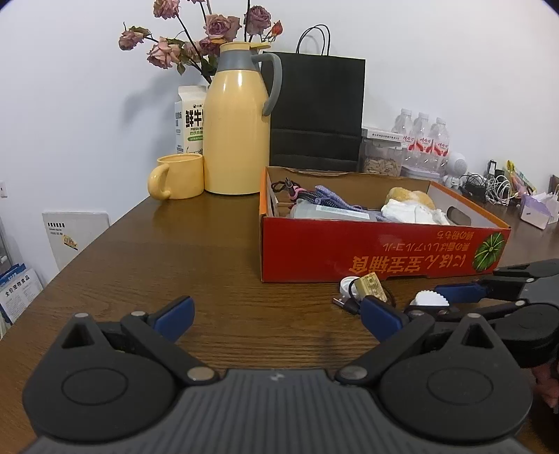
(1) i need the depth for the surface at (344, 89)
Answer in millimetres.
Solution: 539mm
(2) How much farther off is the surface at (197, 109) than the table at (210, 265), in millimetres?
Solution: 233mm
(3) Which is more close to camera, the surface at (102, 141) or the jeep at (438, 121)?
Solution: not in the image
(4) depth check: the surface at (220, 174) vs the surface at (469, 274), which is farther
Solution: the surface at (220, 174)
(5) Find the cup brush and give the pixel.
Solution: not in view
